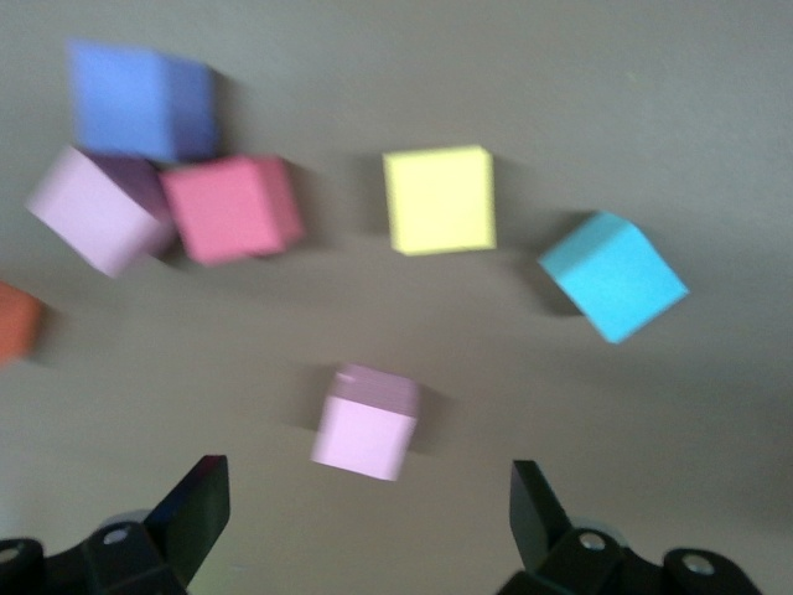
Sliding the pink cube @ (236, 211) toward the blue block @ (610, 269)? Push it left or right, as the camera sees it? right
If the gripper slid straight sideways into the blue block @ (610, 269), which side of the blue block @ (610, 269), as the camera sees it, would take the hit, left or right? left
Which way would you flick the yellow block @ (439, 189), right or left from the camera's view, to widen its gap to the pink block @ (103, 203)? right
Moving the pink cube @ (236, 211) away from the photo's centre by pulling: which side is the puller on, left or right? left
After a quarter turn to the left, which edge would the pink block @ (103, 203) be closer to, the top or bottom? bottom
